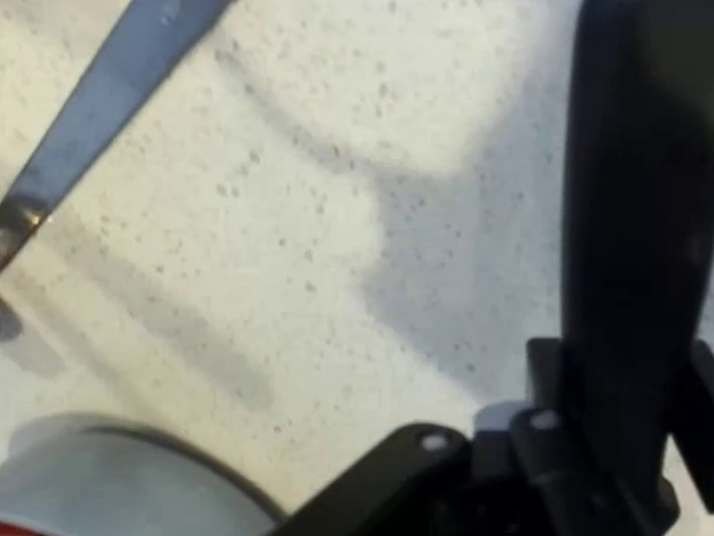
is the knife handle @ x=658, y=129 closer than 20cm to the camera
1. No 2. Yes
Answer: 2. Yes
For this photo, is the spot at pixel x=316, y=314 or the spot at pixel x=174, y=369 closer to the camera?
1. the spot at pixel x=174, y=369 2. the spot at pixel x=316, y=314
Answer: 2. the spot at pixel x=316, y=314
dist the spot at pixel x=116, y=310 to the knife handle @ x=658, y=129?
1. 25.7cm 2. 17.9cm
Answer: 1. 25.7cm
